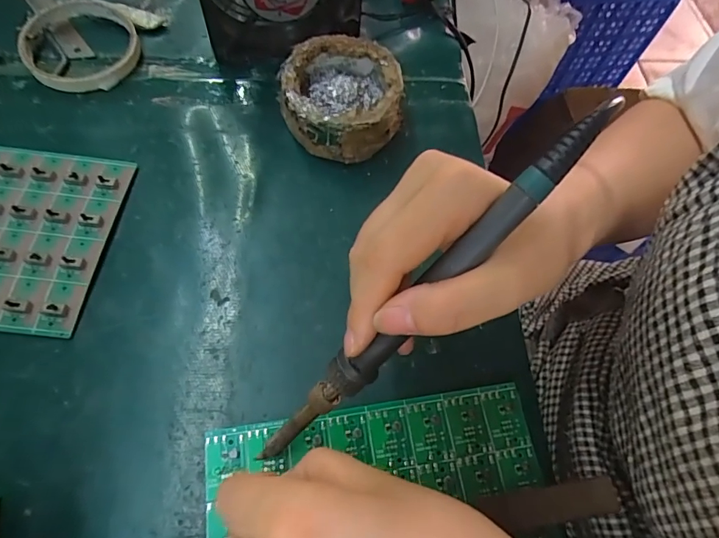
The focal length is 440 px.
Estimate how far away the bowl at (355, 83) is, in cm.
31.9
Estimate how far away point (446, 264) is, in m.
0.17
